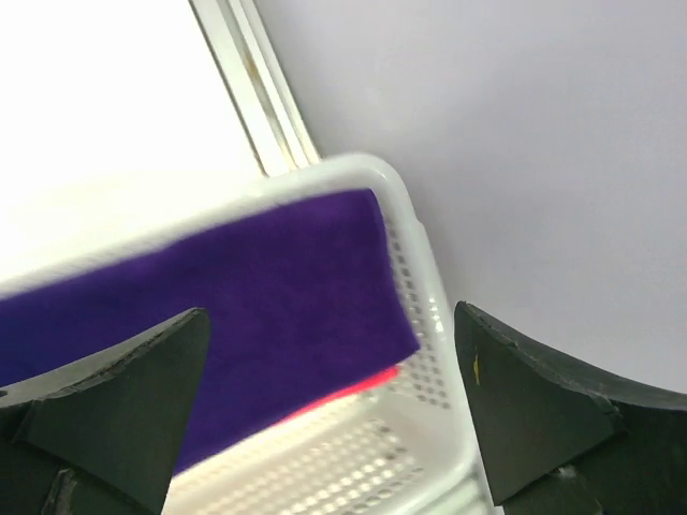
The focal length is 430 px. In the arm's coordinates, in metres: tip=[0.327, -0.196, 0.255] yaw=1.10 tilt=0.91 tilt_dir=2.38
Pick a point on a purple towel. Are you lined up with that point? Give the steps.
Purple towel: pixel (292, 279)
Spot straight below the gripper: (261, 284)
Offset right in the picture ≈ 0.022 m
Offset up in the picture ≈ 0.002 m
Picture right, in the arm's axes = (cos(yaw), sin(yaw)) = (cos(1.10), sin(1.10)) = (0.454, 0.891)
Picture up, in the arm's axes = (-sin(yaw), cos(yaw)) = (-0.891, 0.454)
Move = offset right × picture right + offset up × picture up = 0.022 × (0.454, 0.891) + 0.002 × (-0.891, 0.454) = (0.008, 0.021) m
Target = tip + move = (0.327, -0.196) + (0.008, 0.021) = (0.335, -0.175) m
Distance to move = √(0.008² + 0.021²) = 0.022 m
Lined up (within 0.02 m)? 0.022 ≥ 0.02, so no
